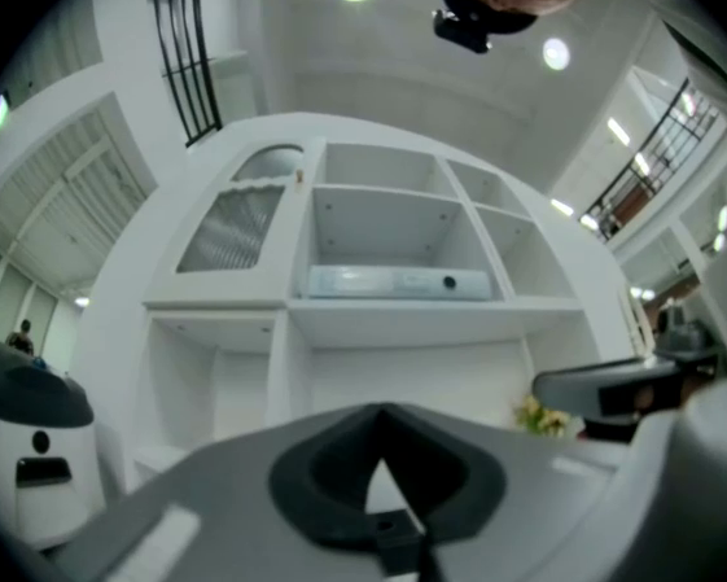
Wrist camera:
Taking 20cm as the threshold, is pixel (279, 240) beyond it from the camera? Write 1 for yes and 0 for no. 1
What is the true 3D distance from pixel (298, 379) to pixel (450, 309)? 28.1cm
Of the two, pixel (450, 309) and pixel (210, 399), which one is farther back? pixel (210, 399)
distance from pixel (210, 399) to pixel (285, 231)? 44.7cm
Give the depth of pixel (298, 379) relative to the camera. 31.0cm
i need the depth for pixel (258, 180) 42.0cm
